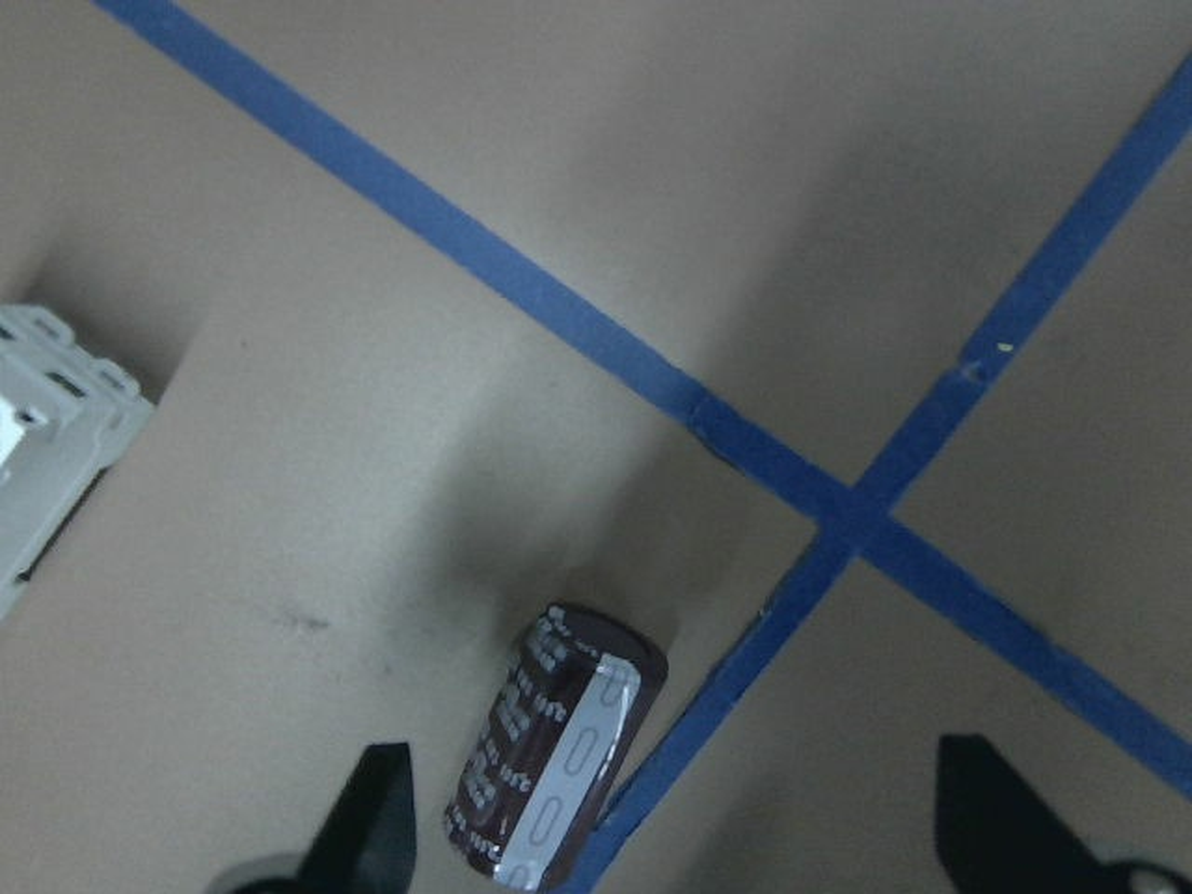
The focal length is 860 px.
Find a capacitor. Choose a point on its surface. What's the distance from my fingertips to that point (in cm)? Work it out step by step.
Where the fingertips would meet: at (667, 759), depth ≈ 16.0 cm
Capacitor: at (585, 678), depth ≈ 17.8 cm
Ahead = object depth - fingertip depth = 17.8 - 16.0 = 1.8 cm
Right of the fingertips ≈ -1.6 cm
Down from the fingertips ≈ -1.0 cm
Distance = √(ahead² + right² + down²) = √(1.8² + (-1.6)² + (-1.0)²) = 2.6 cm
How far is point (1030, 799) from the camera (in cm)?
12.1
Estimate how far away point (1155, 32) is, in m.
0.176
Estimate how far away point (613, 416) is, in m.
0.192
